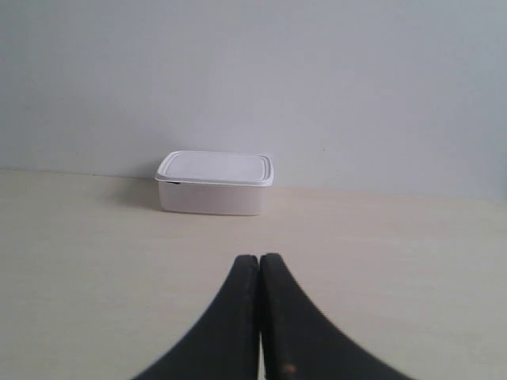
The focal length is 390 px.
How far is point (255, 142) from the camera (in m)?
0.71
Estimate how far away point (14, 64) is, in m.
0.68
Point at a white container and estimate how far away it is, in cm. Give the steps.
Location: (200, 182)
Edges: (157, 180), (270, 185)
Size in pixels = sqrt((270 - 157)^2 + (185 - 180)^2) = 113 px
Real size ≈ 17.6 cm
Depth = focal length * real size / size in pixels = 390 * 17.6 / 113 = 60.7 cm
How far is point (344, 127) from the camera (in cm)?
69.3
